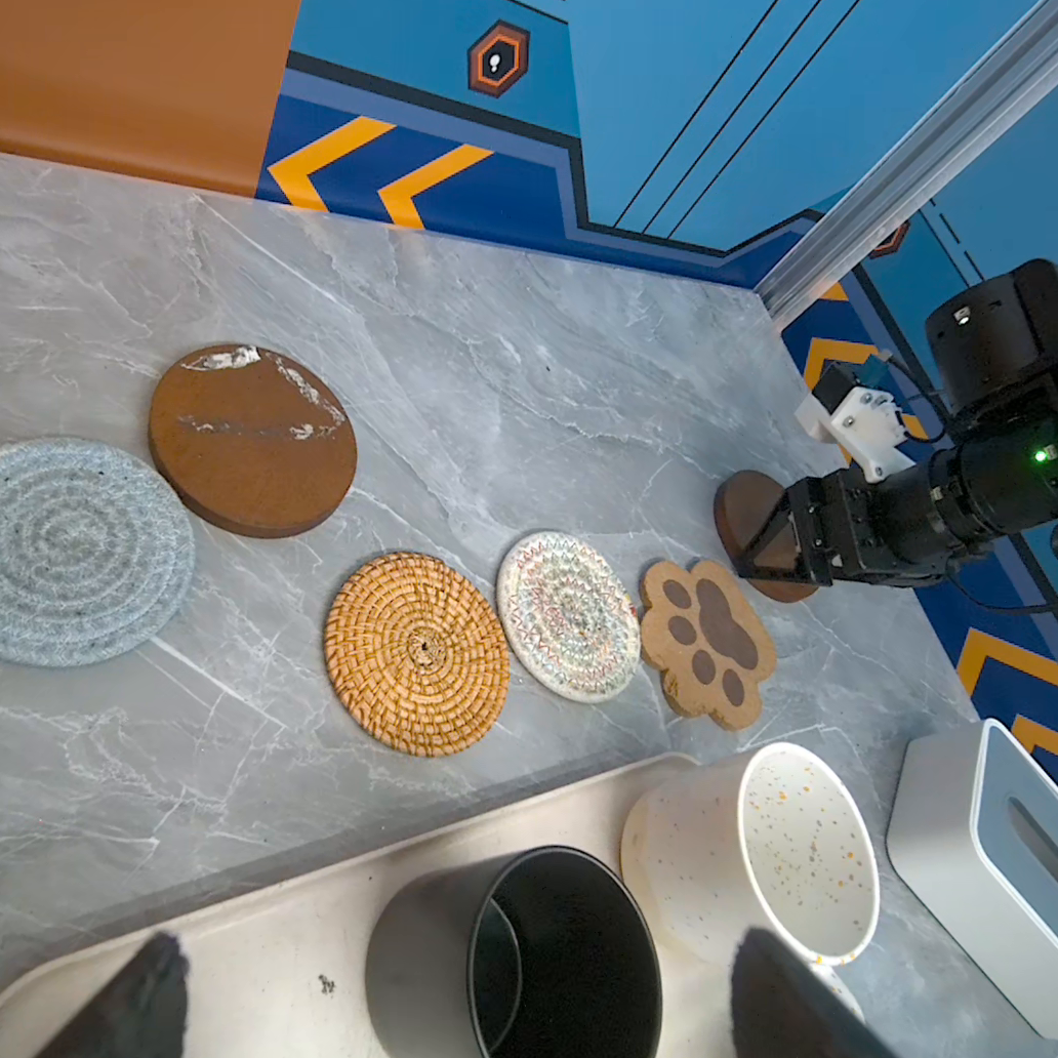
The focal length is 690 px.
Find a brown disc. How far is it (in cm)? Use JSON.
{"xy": [245, 426], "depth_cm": 37.0}
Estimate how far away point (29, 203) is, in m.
0.377
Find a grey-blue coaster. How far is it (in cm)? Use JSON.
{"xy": [53, 537], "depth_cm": 30.7}
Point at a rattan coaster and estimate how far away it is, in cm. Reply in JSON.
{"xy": [416, 649], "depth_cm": 37.1}
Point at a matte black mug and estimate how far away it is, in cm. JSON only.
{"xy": [512, 961], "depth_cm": 32.5}
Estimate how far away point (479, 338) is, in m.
0.505
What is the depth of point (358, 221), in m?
0.495
